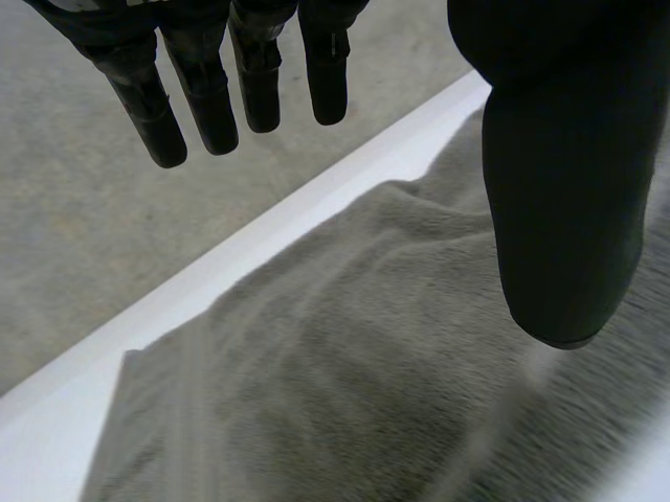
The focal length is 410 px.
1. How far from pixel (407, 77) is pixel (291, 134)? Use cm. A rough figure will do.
29 cm.
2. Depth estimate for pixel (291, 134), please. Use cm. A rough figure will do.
75 cm.
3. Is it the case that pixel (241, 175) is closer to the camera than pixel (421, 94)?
Yes.
